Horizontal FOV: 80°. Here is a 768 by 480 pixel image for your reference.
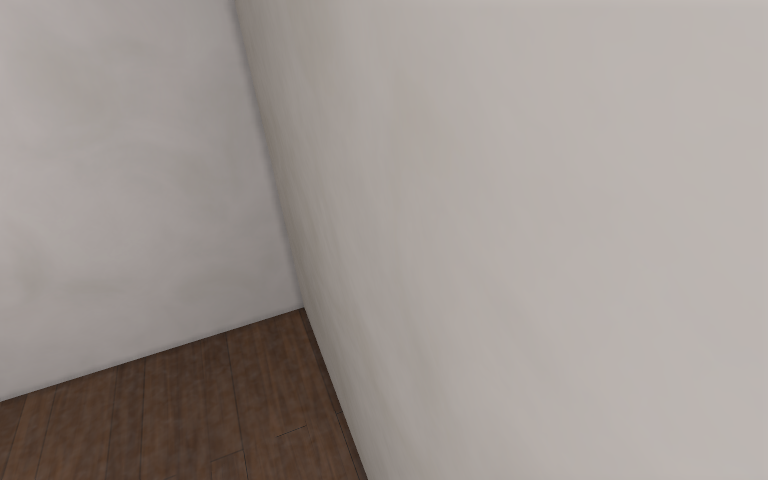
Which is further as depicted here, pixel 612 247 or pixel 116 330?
pixel 116 330

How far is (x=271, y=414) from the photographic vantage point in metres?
1.952

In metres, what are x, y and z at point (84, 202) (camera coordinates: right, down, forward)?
(-1.169, -0.146, 1.777)

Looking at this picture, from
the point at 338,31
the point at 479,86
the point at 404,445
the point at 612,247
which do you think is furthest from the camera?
the point at 404,445

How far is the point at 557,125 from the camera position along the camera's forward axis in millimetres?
237

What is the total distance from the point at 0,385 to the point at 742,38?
2.749m

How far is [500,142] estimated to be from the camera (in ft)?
0.951

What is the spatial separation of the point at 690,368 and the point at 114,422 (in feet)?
7.596

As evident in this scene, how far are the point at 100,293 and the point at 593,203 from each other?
2.242 metres

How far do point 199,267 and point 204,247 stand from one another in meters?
0.111

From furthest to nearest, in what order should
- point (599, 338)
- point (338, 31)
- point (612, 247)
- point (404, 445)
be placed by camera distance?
point (404, 445), point (338, 31), point (599, 338), point (612, 247)

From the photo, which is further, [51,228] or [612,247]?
[51,228]

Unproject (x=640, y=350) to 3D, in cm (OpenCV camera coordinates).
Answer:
(12.6, 5.4, 22.4)

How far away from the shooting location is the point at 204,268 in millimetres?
2126

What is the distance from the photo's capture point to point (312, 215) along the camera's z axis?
1199 mm

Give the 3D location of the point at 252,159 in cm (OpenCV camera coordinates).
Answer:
(-56.0, -34.3, 193.7)

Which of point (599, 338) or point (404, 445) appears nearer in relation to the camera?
point (599, 338)

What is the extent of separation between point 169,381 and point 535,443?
2.158 meters

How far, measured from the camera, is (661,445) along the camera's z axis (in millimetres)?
228

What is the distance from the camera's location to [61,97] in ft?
5.149

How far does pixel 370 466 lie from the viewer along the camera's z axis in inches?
59.21

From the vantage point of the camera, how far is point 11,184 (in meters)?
1.651

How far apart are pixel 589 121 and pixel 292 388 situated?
2.041m
